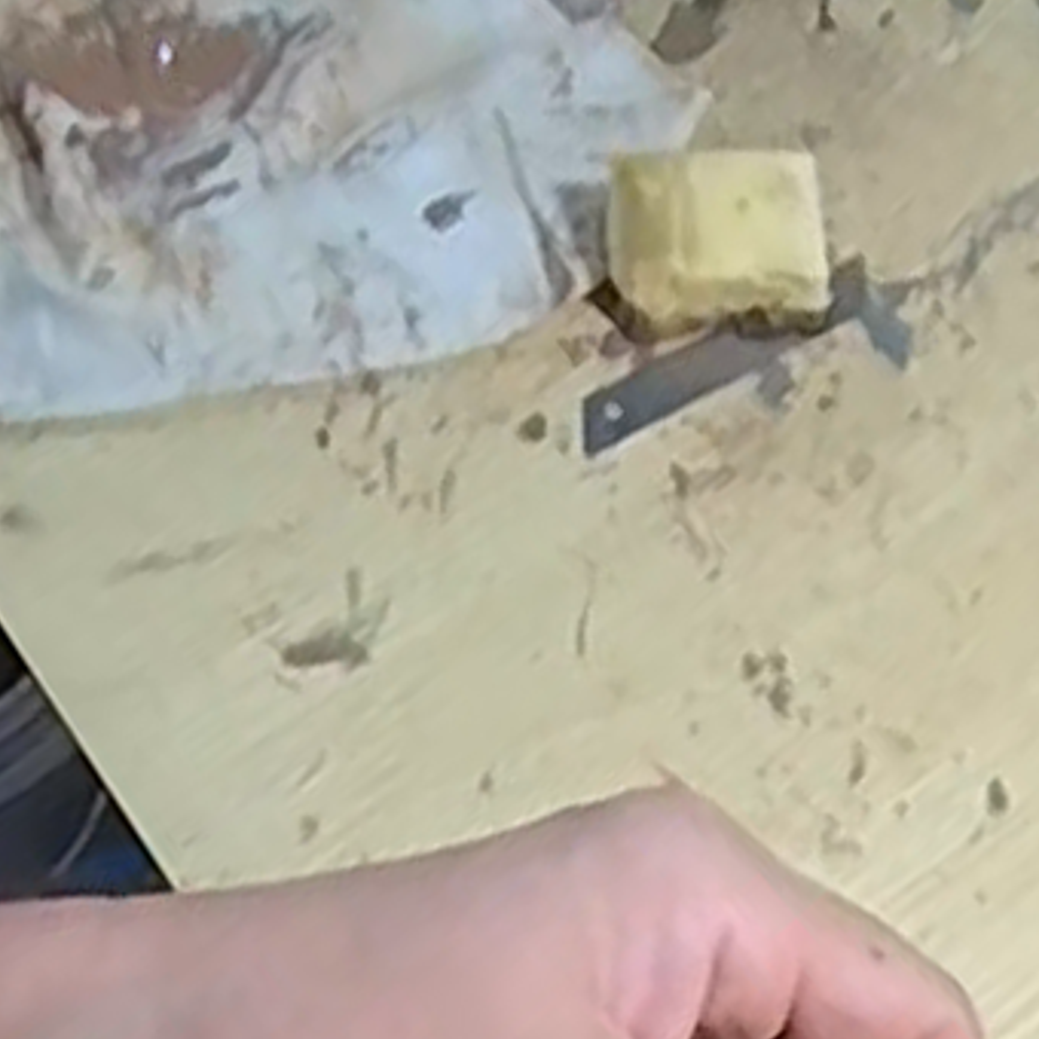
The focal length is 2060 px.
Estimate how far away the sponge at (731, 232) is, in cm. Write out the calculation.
Endpoints: (604, 243), (828, 243)
Real span ≈ 6.3 cm
Span in the image = 828 − 604 = 224 px
Distance from the camera = focal length × real span / span in the image = 2060 × 6.3 / 224 = 57.9 cm
